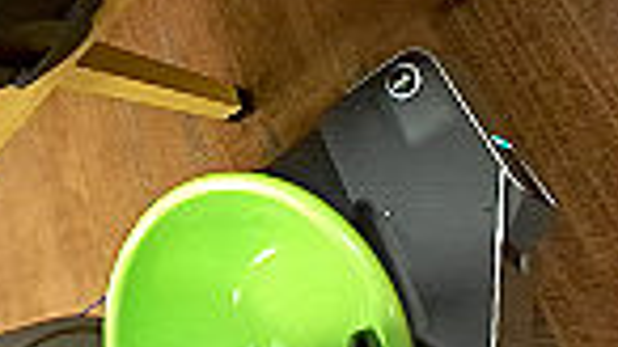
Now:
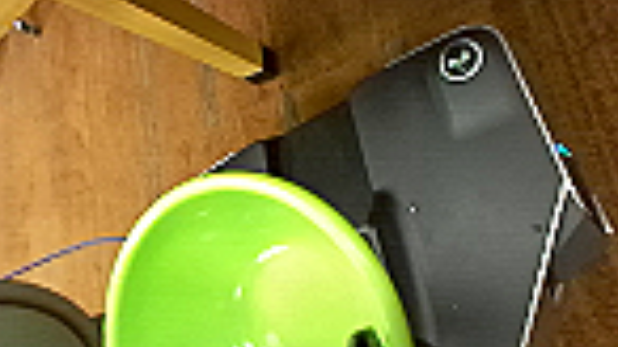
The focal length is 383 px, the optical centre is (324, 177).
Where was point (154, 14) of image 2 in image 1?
[137, 80]
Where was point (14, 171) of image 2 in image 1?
[19, 240]
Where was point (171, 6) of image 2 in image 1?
[148, 69]
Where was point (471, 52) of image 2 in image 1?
[410, 74]
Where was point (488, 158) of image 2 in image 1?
[440, 160]
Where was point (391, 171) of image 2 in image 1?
[364, 183]
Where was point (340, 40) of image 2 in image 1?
[306, 70]
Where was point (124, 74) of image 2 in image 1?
[113, 131]
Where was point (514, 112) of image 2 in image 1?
[454, 119]
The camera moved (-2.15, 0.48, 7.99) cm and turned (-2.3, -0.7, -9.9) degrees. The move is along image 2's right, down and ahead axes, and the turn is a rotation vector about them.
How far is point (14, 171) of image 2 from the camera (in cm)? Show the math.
Match in image 1: (19, 240)
Lens distortion: small
Corrected for the turn = (19, 240) rotated by (2.3, 0.7, 9.9) degrees = (23, 172)
Shift in x = 23 - 14 = 9 px, too small to triangulate
Depth: about 201.3 cm
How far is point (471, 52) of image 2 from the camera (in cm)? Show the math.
Match in image 1: (410, 74)
Lens distortion: small
Corrected for the turn = (410, 74) rotated by (2.3, 0.7, 9.9) degrees = (434, 74)
Shift in x = 434 - 471 = -37 px
Pixels from centre = 434 - 324 = 110 px
Depth = (focal length * move right - pixels from centre * move ahead) / shift = (383 * (-2.15) - 110 * 7.99) / (-37) = (-823.45 - 878.9) / (-37) = -1702.35 / (-37) = 46.0 cm
